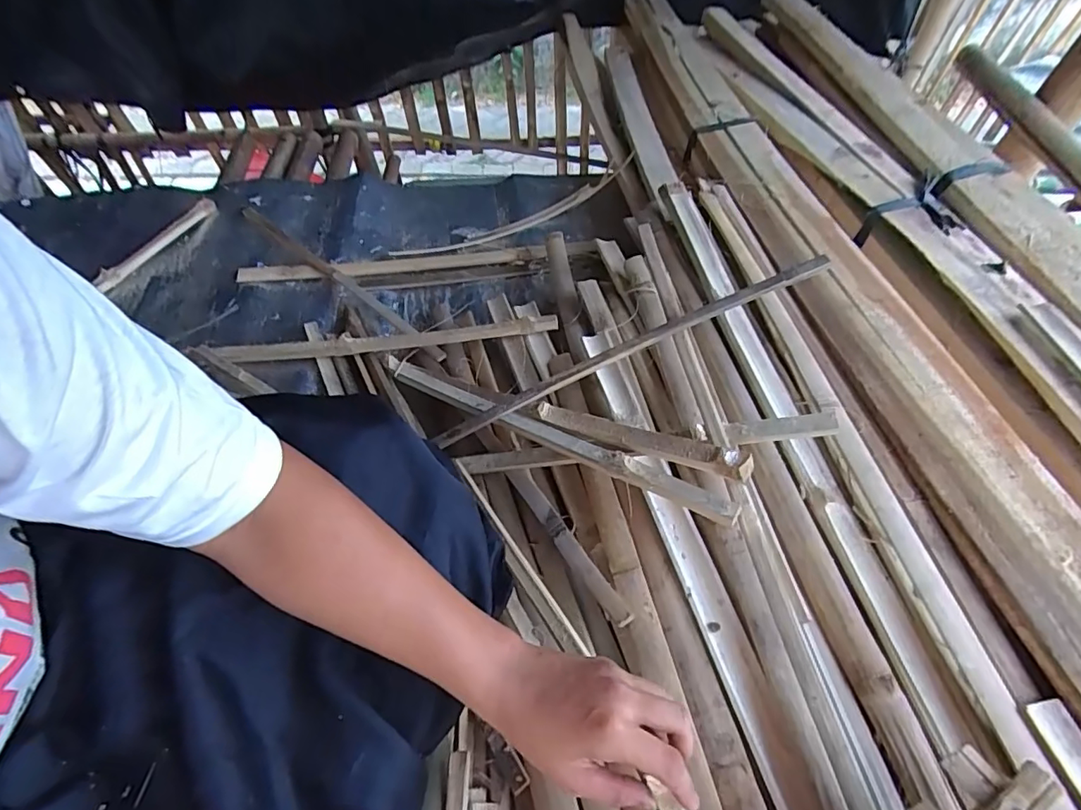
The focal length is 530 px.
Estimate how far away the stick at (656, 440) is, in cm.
51.1
